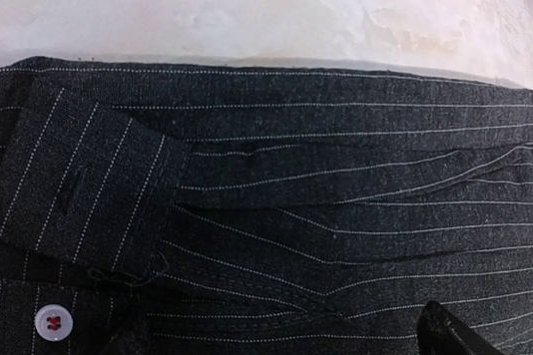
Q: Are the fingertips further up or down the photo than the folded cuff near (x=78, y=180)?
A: down
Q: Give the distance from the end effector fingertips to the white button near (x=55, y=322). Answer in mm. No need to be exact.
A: approx. 70 mm
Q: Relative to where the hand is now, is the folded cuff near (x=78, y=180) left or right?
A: left
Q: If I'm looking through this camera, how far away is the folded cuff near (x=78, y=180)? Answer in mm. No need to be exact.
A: approx. 93 mm
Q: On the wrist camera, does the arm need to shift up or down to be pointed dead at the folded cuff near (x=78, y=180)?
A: up
